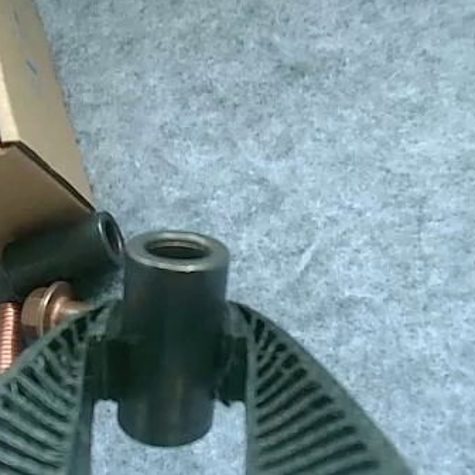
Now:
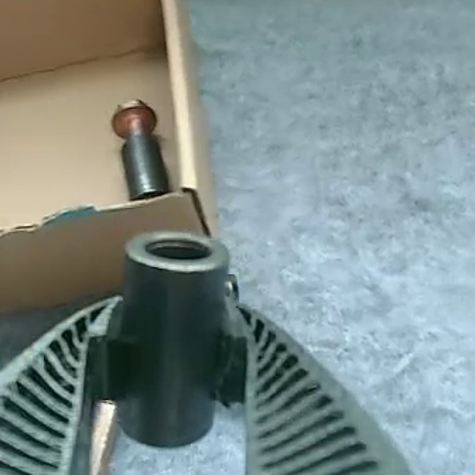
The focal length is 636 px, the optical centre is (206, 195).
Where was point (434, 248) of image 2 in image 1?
[319, 117]
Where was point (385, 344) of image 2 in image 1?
[283, 242]
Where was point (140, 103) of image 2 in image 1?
out of view
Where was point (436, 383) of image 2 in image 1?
[342, 272]
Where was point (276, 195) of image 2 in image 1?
[139, 99]
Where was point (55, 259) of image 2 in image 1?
out of view
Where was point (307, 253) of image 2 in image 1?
[184, 160]
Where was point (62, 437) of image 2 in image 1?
on the gripper
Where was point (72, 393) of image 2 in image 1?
on the gripper
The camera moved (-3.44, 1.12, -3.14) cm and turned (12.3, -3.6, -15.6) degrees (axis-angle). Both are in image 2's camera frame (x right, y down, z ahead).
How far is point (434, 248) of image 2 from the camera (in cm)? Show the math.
In image 1: (319, 117)
Lens distortion: small
With the camera's turn undone = (319, 117) rotated by (-12.3, 3.6, 15.6) degrees = (359, 292)
Shift in x = 359 − 434 = -75 px
Pixels from centre = 359 − 206 = 153 px
Depth = (focal length × move right − pixels from centre × move ahead) ÷ shift = (636 × (-3.44) − 153 × (-3.14)) ÷ (-75) = (-2187.84 − (-480.42)) ÷ (-75) = -1707.42 ÷ (-75) = 22.8 cm
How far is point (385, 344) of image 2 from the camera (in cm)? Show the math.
In image 1: (283, 242)
Lens distortion: small
With the camera's turn undone = (283, 242) rotated by (-12.3, 3.6, 15.6) degrees = (292, 409)
Shift in x = 292 − 385 = -93 px
Pixels from centre = 292 − 206 = 86 px
Depth = (focal length × move right − pixels from centre × move ahead) ÷ shift = (636 × (-3.44) − 86 × (-3.14)) ÷ (-93) = (-2187.84 − (-270.04)) ÷ (-93) = -1917.8 ÷ (-93) = 20.6 cm
